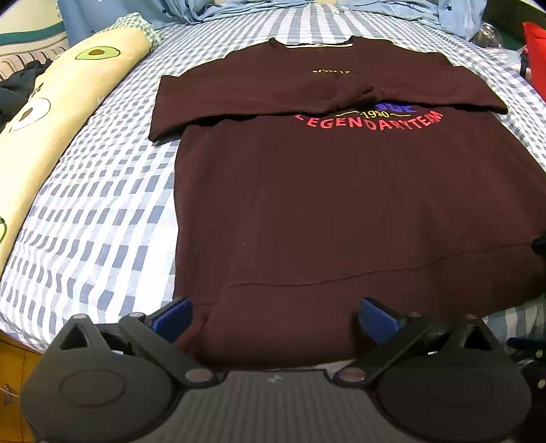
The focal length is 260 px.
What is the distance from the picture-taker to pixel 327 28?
63.6cm

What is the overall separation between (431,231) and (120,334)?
23.9cm

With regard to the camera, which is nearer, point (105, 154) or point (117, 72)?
point (105, 154)

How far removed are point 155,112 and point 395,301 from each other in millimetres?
428

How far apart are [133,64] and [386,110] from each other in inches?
29.80

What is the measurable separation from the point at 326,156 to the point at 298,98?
131 mm

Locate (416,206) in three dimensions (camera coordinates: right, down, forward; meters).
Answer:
(0.136, -0.016, 0.222)

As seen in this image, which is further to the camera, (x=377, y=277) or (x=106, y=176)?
(x=106, y=176)

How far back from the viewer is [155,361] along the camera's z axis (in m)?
0.064

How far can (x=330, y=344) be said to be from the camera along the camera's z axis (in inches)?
6.45

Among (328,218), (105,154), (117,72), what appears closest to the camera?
(328,218)

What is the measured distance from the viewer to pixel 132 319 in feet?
0.287

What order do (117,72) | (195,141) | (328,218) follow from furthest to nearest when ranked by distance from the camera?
(117,72) → (195,141) → (328,218)

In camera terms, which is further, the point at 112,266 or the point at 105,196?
the point at 105,196

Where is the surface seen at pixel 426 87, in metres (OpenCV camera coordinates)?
(0.268, -0.240, 0.356)

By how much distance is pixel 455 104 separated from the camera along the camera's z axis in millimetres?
321

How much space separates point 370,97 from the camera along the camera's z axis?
306mm

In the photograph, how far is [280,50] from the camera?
496 millimetres

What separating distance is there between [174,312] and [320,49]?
60.1 cm

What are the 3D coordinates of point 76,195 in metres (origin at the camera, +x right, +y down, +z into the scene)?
(-0.310, -0.046, 0.327)

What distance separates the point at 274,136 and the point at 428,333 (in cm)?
26.5

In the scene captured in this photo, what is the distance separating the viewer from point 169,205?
0.275m

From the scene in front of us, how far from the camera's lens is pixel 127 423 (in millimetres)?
36
